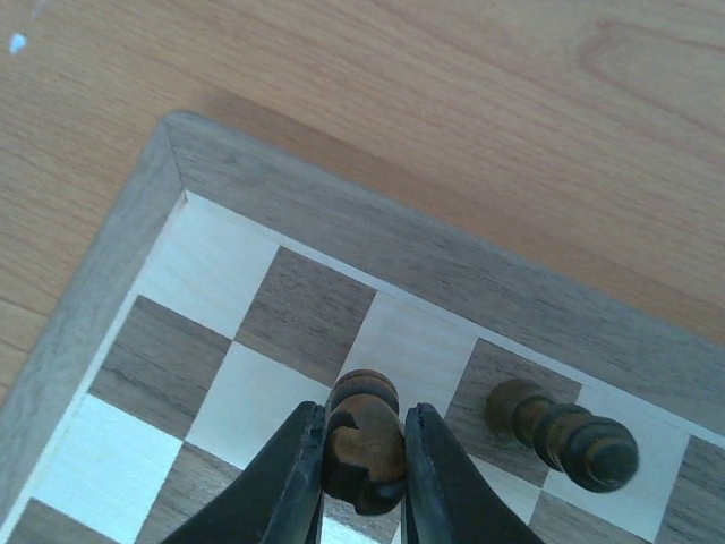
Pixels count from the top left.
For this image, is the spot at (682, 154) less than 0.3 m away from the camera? Yes.
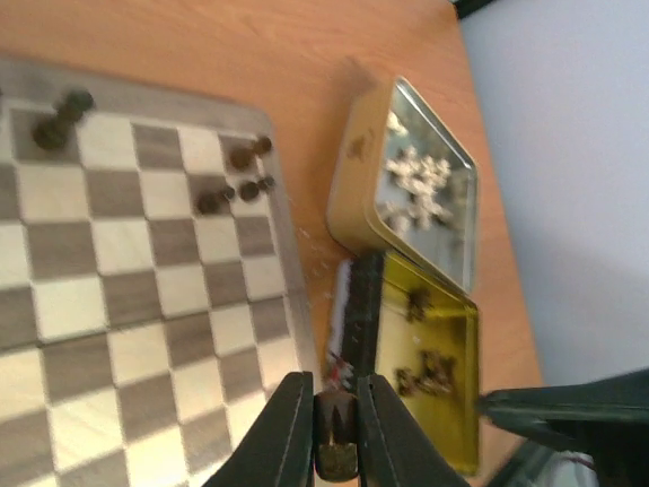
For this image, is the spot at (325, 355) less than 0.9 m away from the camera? Yes.
